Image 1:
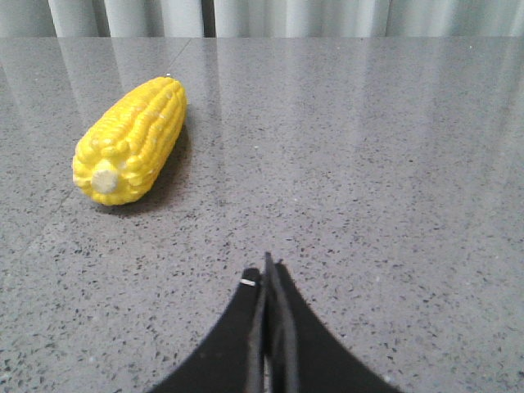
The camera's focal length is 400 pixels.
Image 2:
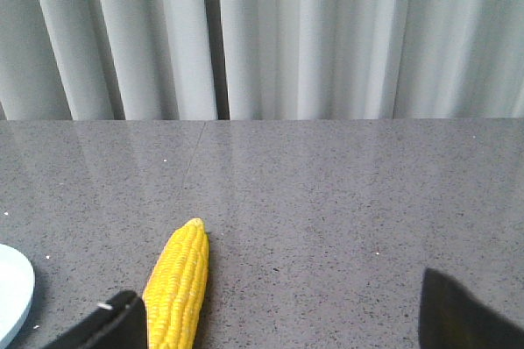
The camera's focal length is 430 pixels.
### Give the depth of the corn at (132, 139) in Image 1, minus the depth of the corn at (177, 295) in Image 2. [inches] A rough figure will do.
-4 inches.

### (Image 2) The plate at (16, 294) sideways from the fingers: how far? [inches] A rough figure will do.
Left 9 inches.

